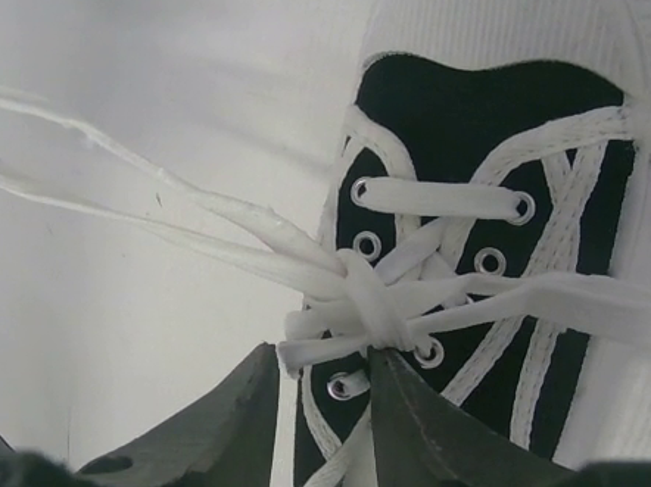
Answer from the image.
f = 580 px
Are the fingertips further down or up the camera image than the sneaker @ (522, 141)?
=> In the camera image, the fingertips appear further down.
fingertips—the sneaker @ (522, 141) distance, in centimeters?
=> Distance is 7.2 cm.
